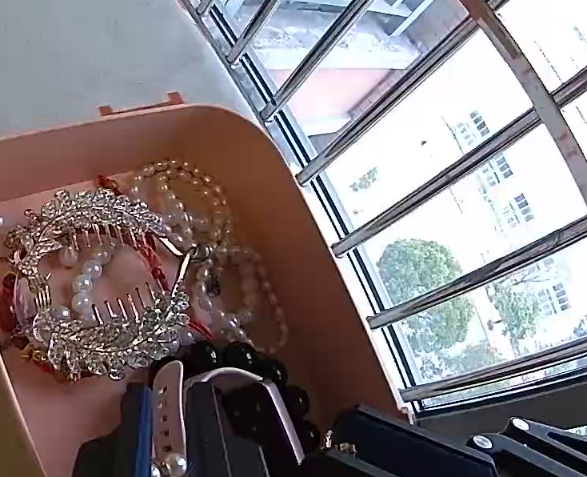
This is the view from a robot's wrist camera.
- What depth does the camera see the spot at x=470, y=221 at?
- Its depth is about 21.6 inches.
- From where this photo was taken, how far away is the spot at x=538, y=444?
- The depth is 5.7 inches.
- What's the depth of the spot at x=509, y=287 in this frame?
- Approximately 20.9 inches.
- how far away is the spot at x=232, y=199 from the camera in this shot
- The camera is 8.8 inches from the spot at x=232, y=199.
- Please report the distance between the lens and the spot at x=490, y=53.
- It's 18.5 inches away.
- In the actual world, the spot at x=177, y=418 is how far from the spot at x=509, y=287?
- Roughly 19.0 inches.
